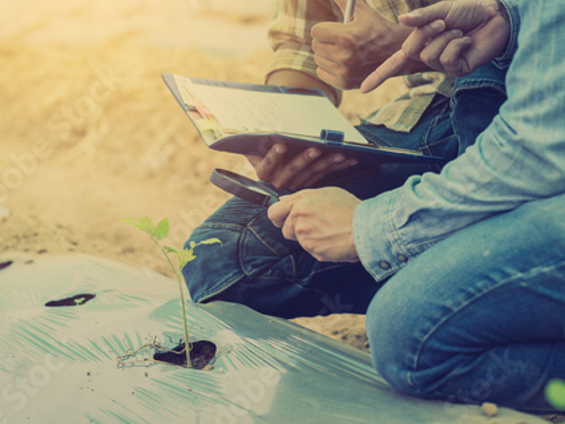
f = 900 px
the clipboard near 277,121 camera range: 0.997 m
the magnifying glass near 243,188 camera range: 0.957 m
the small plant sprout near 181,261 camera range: 0.952 m
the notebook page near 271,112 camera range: 1.015 m
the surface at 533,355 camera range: 0.796 m
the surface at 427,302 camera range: 0.787 m
